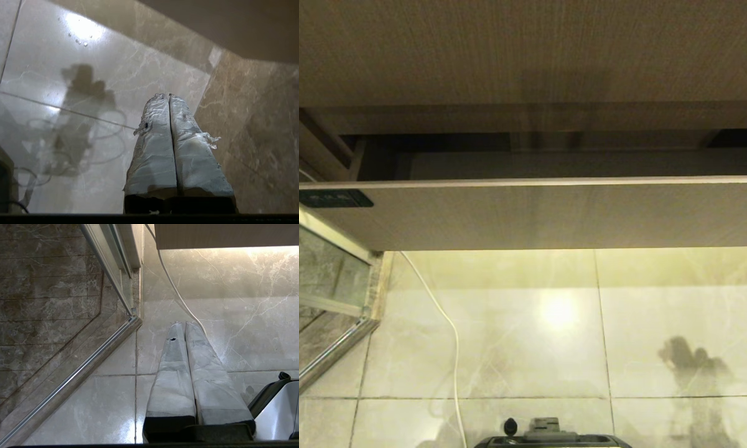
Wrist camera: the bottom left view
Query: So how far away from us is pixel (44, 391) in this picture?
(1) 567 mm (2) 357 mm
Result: 1
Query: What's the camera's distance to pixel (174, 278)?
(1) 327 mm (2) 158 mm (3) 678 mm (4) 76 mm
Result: 3
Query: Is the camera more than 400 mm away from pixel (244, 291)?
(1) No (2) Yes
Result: 2
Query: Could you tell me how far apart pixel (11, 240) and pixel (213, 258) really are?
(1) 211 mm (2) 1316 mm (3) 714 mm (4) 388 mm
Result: 3
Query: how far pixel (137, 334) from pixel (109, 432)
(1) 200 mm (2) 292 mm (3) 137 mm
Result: 2
